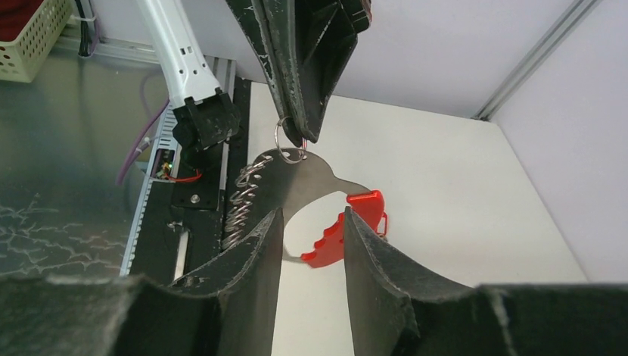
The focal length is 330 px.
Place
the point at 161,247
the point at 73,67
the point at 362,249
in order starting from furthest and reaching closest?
the point at 73,67, the point at 161,247, the point at 362,249

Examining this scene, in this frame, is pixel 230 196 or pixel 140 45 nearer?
pixel 230 196

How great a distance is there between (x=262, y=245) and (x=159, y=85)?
0.67 m

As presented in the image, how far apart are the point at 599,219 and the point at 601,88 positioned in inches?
10.76

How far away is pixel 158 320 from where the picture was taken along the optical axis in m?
0.04

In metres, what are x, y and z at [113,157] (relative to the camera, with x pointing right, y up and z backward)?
(-0.331, 0.033, -0.535)

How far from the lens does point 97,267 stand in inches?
17.02

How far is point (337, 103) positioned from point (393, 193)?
26.7 cm

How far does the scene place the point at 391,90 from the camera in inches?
34.81

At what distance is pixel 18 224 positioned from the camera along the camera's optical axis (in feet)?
1.43

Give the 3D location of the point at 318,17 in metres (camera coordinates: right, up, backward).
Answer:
(0.002, 0.085, -0.174)

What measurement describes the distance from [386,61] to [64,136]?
0.69 metres

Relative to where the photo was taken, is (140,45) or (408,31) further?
(408,31)

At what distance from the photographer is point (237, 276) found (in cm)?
7.7

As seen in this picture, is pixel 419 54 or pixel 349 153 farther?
pixel 419 54

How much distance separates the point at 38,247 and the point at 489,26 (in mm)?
947

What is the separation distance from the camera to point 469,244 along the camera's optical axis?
637 mm

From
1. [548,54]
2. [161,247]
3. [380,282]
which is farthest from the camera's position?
[548,54]

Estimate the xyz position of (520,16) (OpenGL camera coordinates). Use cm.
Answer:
(47.3, 37.1, -73.9)

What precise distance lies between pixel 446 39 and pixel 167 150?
66.9 centimetres

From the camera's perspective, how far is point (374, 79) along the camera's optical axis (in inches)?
33.42

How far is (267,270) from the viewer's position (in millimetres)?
93

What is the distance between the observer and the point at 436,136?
0.81 meters
